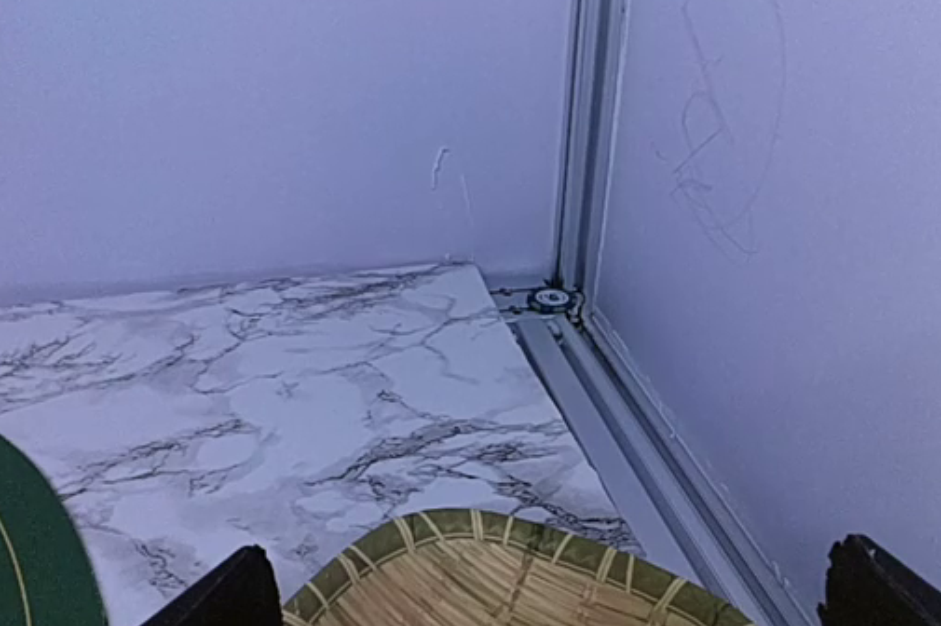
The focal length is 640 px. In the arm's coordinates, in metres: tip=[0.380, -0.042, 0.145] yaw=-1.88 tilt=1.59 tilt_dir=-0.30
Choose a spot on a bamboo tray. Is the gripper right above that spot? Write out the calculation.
Bamboo tray: pixel (509, 615)
Going straight down, the gripper lands: below the image
Error right in the image ≈ -0.010 m
Error up in the image ≈ 0.073 m
Image right, in the arm's axes = (cos(yaw), sin(yaw)) = (cos(-1.88), sin(-1.88)) = (-0.304, -0.953)
Image up, in the arm's axes = (-sin(yaw), cos(yaw)) = (0.953, -0.304)
Move = error right × image right + error up × image up = -0.010 × (-0.304, -0.953) + 0.073 × (0.953, -0.304) = (0.073, -0.013) m
Goal = tip + move = (0.380, -0.042) + (0.073, -0.013) = (0.453, -0.055) m
Distance to move = √(0.073² + (-0.013)²) = 0.074 m
Lined up (within 0.02 m)? 0.074 ≥ 0.02, so no
